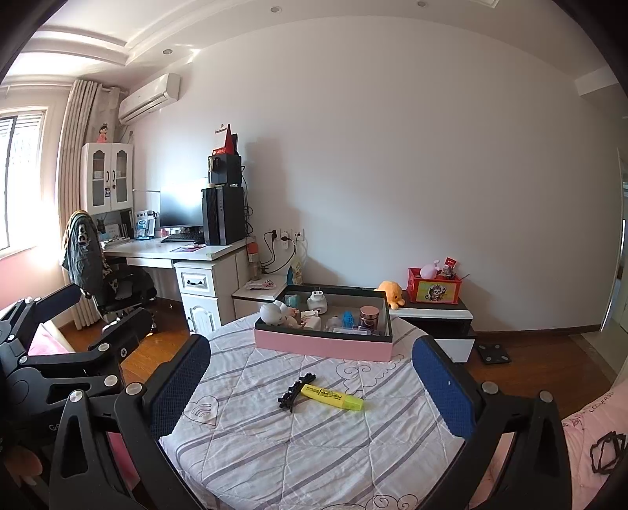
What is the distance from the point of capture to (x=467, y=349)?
1.215 m

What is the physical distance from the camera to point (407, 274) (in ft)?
5.203

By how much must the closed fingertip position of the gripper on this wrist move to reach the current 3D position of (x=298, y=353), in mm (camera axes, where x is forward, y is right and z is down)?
(355, -24, 141)

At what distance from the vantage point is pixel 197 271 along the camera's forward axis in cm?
129.9

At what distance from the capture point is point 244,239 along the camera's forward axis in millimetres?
1661

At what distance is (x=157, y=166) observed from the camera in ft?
5.980

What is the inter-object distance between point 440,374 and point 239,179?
5.570 ft

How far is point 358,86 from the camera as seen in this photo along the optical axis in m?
1.314

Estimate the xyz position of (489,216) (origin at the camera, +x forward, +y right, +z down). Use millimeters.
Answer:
(1335, 1273, -367)

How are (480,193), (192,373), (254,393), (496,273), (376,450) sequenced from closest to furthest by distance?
(192,373) → (376,450) → (254,393) → (480,193) → (496,273)

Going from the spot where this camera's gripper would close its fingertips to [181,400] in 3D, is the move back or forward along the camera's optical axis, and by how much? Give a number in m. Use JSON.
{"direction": "back", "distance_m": 0.054}

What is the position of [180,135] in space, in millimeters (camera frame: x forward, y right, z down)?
(1688, -1144, -1187)

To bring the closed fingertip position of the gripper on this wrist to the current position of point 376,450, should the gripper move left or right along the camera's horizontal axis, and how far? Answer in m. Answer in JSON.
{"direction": "right", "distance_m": 0.089}

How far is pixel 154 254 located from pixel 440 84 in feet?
7.678

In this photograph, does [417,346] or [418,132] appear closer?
[417,346]

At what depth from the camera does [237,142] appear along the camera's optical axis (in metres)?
1.604

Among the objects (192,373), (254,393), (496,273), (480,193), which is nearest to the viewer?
(192,373)

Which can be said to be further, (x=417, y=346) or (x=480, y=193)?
(x=480, y=193)

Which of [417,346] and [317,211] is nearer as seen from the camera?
[417,346]

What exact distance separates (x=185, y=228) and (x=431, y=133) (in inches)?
80.24

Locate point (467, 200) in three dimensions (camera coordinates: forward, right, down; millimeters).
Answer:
(1354, 1083, -469)

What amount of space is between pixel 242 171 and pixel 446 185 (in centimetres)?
145.0

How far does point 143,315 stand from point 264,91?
1.927 metres

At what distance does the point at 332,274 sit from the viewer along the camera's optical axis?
1709mm

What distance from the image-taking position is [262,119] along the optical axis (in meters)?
1.521

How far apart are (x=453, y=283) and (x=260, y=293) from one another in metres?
1.228

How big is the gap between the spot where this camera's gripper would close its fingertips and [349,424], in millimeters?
267
